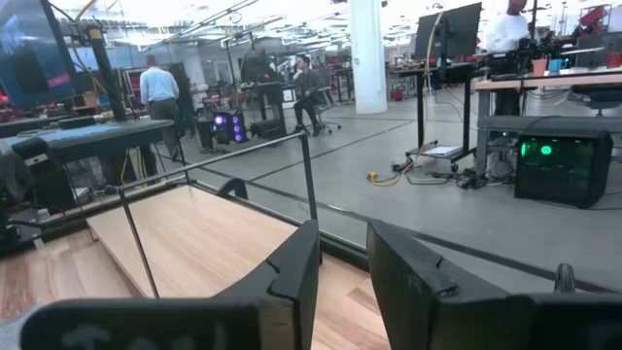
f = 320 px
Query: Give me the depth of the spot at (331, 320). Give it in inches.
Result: Around 13.2 inches.
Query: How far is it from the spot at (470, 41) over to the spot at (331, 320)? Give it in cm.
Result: Around 290.2 centimetres.
